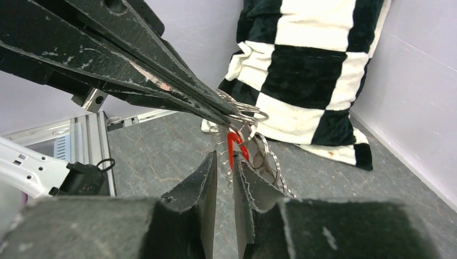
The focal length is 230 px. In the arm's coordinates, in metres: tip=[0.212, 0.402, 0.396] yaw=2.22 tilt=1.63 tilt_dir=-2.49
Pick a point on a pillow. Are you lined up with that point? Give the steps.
Pillow: at (306, 40)
Where the gripper would land if lowered vertically: below the image
Error right in the image ≈ 0.175 m
Error up in the image ≈ 0.386 m
Image right, in the arm's axes = (cos(yaw), sin(yaw)) = (cos(2.22), sin(2.22)) = (-0.605, 0.797)
Image up, in the arm's axes = (-sin(yaw), cos(yaw)) = (-0.797, -0.605)
Move = error right × image right + error up × image up = 0.175 × (-0.605, 0.797) + 0.386 × (-0.797, -0.605) = (-0.414, -0.094) m
Target = tip + move = (0.212, 0.402) + (-0.414, -0.094) = (-0.202, 0.308) m
Distance to move = √((-0.414)² + (-0.094)²) = 0.425 m
Lined up (within 0.02 m)? 0.425 ≥ 0.02, so no
